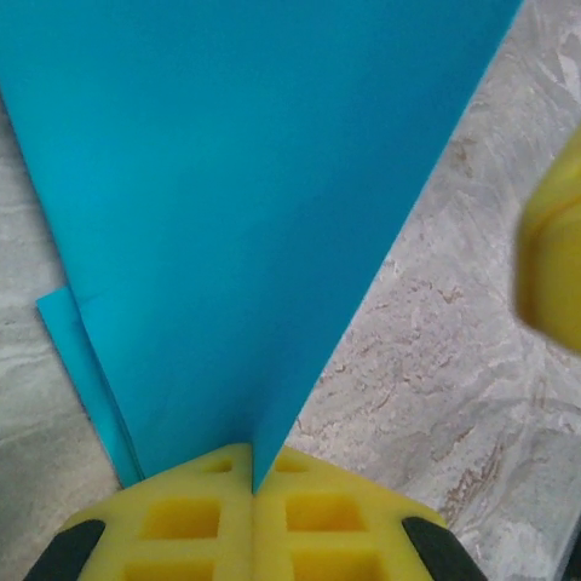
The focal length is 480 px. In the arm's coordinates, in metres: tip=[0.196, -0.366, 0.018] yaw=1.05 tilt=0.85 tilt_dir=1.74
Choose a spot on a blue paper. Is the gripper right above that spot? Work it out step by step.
Blue paper: at (231, 154)
Where the gripper would land: (233, 464)
Offset right in the image ≈ -0.013 m
Offset up in the image ≈ 0.057 m
Image right, in the arm's axes = (cos(yaw), sin(yaw)) = (cos(1.05), sin(1.05)) = (0.498, 0.867)
Image up, in the arm's axes = (-sin(yaw), cos(yaw)) = (-0.867, 0.498)
Move = offset right * image right + offset up * image up = -0.013 * (0.498, 0.867) + 0.057 * (-0.867, 0.498) = (-0.056, 0.017) m
Goal = tip + move = (0.196, -0.366) + (-0.056, 0.017) = (0.140, -0.349) m
Distance to move = sqrt((-0.056)^2 + 0.017^2) = 0.059 m
Lined up (within 0.02 m)? 0.059 >= 0.02, so no
